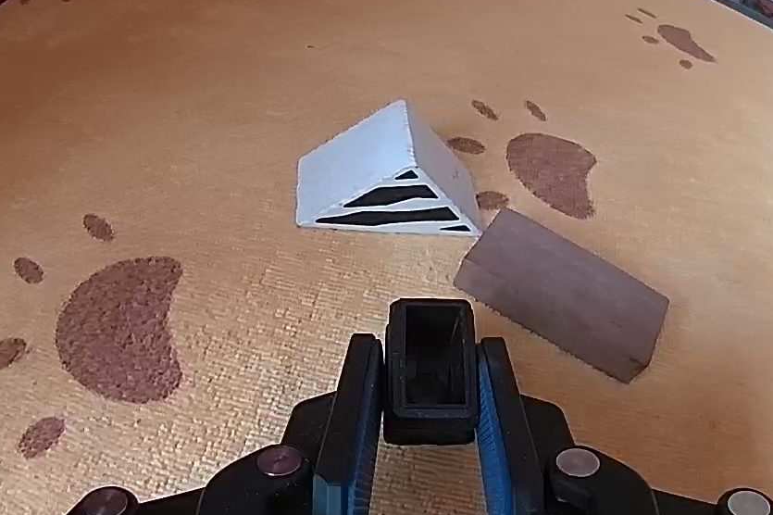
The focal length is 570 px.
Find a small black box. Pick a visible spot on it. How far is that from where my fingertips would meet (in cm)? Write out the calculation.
Where the fingertips would meet: pixel (422, 354), depth ~ 13.1 cm
Small black box: pixel (430, 373), depth ~ 11.3 cm
Ahead = object depth - fingertip depth = 11.3 - 13.1 = -1.8 cm
Right of the fingertips ~ 0.2 cm
Down from the fingertips ~ 0.0 cm
Total distance = sqrt(ahead**2 + right**2 + down**2) = sqrt((-1.8)**2 + 0.2**2 + 0.0**2) = 1.8 cm
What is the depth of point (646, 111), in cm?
25.8
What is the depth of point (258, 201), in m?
0.17
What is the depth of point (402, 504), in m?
0.12
